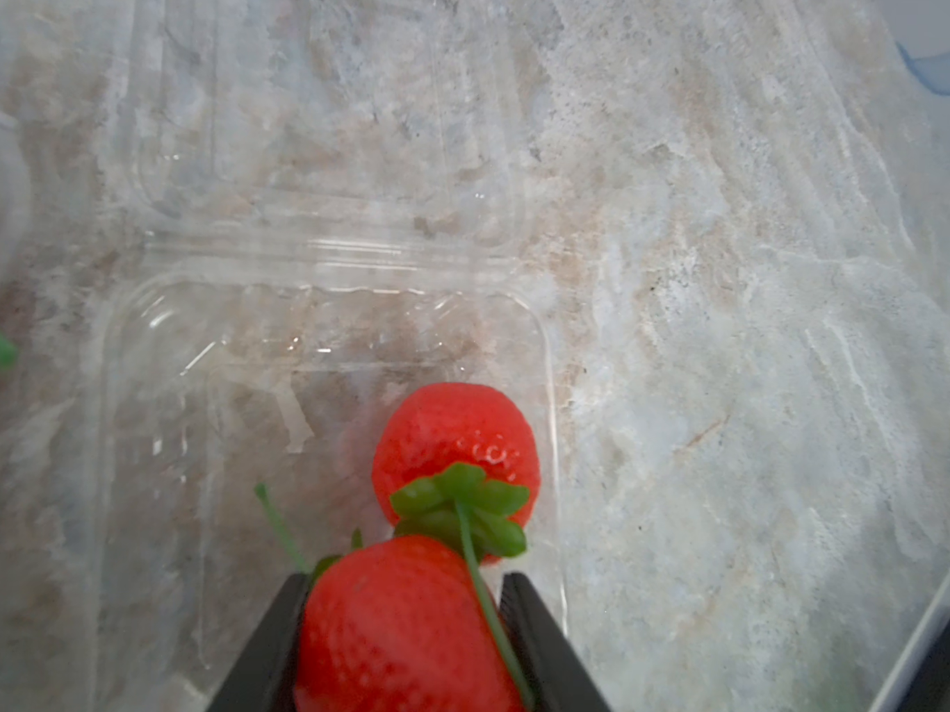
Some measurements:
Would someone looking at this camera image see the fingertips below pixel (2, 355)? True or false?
true
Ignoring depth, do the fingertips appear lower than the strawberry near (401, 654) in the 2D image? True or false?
false
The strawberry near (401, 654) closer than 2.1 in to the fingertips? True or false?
true
